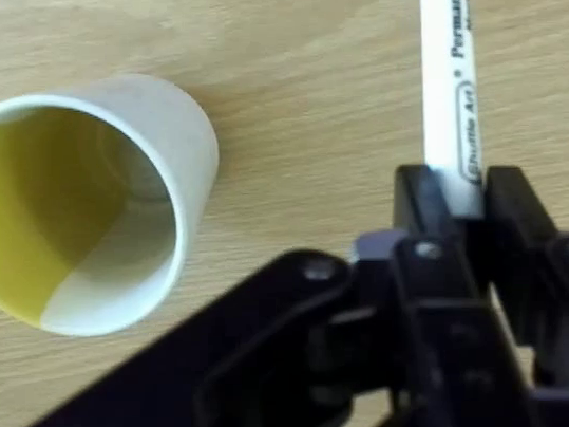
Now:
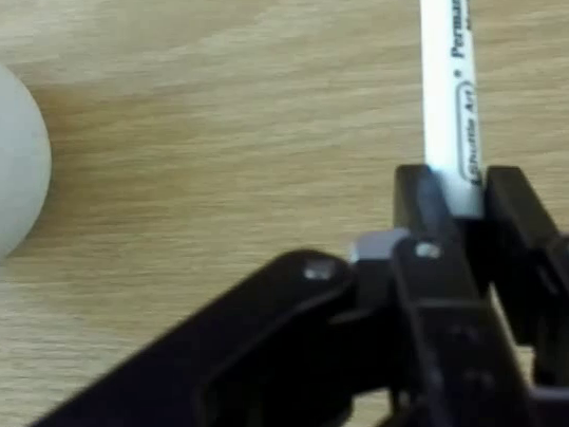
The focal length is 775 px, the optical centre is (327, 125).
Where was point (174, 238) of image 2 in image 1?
[304, 176]
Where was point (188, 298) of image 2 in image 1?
[319, 212]
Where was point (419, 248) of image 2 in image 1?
on the gripper
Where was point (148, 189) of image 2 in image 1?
[281, 147]
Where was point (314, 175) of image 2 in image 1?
[394, 127]
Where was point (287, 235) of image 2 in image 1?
[381, 165]
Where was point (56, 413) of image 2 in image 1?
on the gripper
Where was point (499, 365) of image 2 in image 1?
on the gripper
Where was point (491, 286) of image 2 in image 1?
on the gripper
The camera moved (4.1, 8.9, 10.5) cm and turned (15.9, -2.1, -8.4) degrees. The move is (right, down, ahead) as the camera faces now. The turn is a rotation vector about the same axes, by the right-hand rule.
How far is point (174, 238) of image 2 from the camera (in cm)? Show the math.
Same point in image 1: (304, 176)
Lens distortion: small
Without the rotation = (304, 176) rotated by (-15.9, 2.1, 8.4) degrees = (308, 399)
Parallax in y = 399 - 238 = 161 px
Pixels from centre = 399 - 125 = 274 px
Depth = (focal length * move down - pixels from centre * move ahead) / parallax = (775 * 8.9 - 274 * 10.5) / 161 = (6897.5 - 2877) / 161 = 4020.5 / 161 = 25.0 cm
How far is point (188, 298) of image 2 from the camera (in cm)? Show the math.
Same point in image 1: (319, 212)
Lens distortion: small
Without the rotation = (319, 212) rotated by (-15.9, 2.1, 8.4) degrees = (318, 442)
Parallax in y = 442 - 298 = 144 px
Pixels from centre = 442 - 125 = 317 px
Depth = (focal length * move down - pixels from centre * move ahead) / parallax = (775 * 8.9 - 317 * 10.5) / 144 = (6897.5 - 3328.5) / 144 = 3569 / 144 = 24.8 cm
